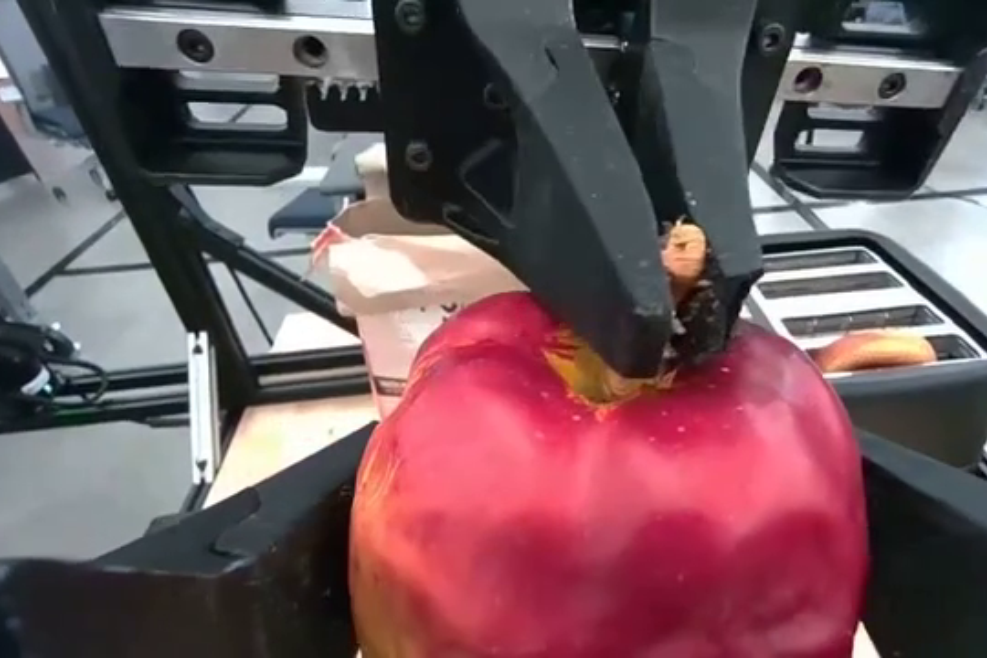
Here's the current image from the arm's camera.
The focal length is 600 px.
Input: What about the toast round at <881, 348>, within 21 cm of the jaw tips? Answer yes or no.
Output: No.
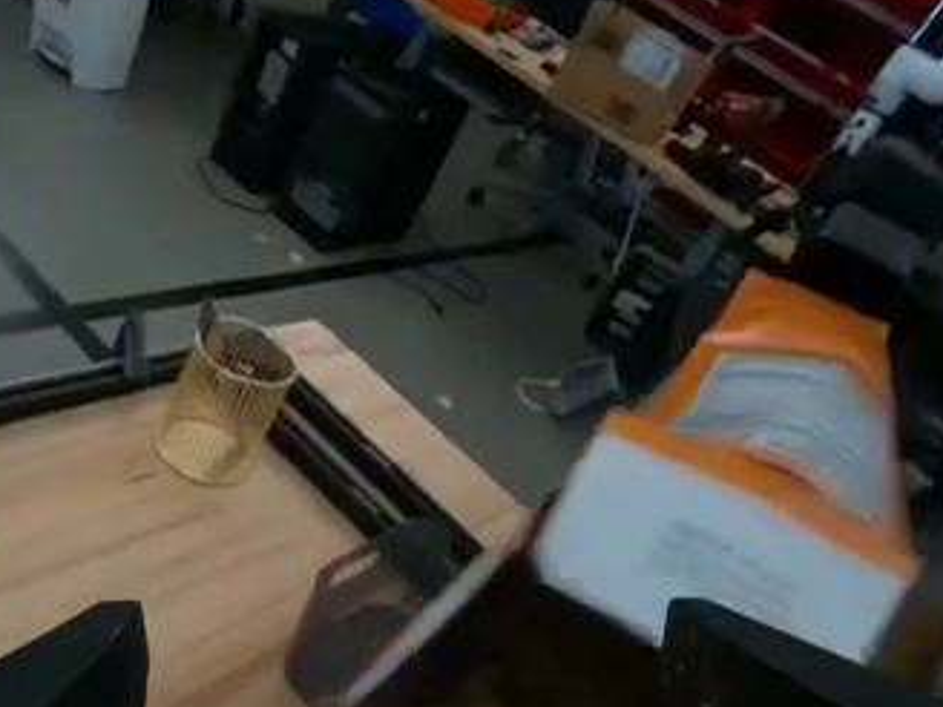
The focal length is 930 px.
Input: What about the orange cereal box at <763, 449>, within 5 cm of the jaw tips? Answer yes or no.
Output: No.
